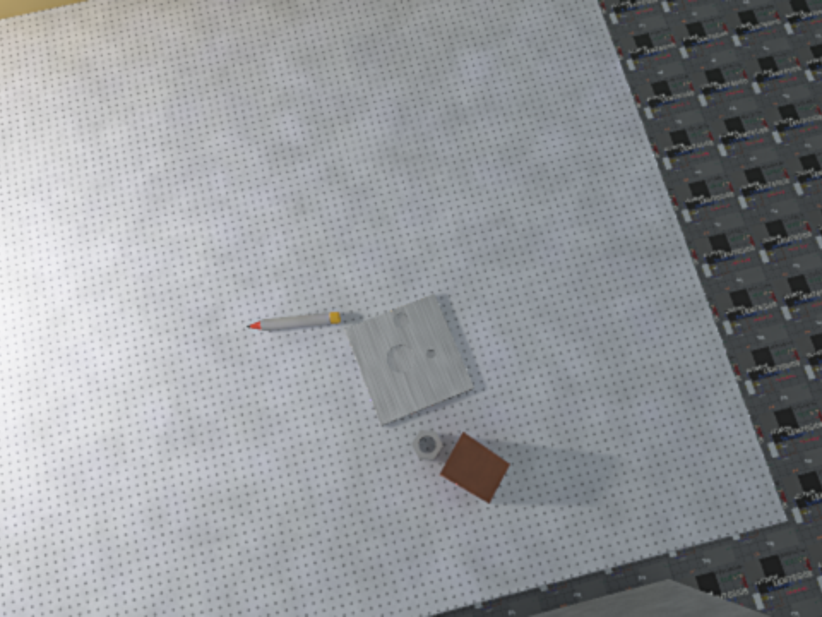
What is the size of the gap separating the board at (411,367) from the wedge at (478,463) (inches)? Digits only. 2.2
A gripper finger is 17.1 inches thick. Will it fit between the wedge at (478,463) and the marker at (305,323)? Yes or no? no
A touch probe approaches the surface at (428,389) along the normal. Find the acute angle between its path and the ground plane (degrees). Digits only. 90
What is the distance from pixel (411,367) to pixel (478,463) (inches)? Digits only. 6.7
